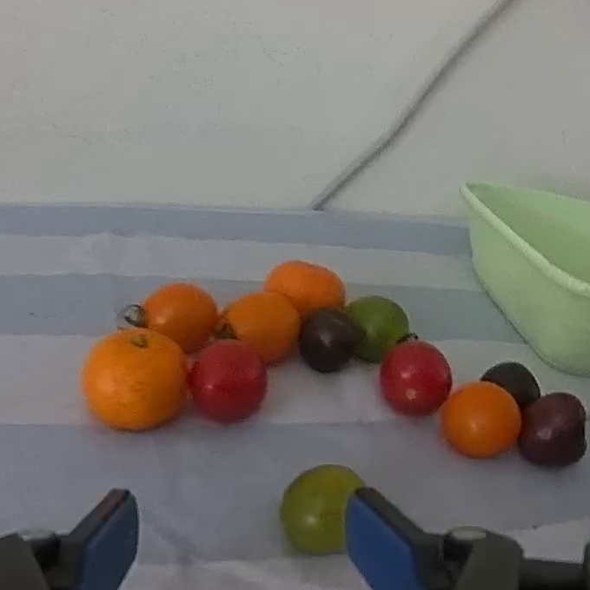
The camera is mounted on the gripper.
Ignore everything else; how wide is the small red fruit @ (228,381) in millimetres? Format: JSON
=> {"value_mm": 28}
Estimate how far from the lens the green fruit @ (314,499) is. (in millimetres) Format: JSON
=> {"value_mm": 181}
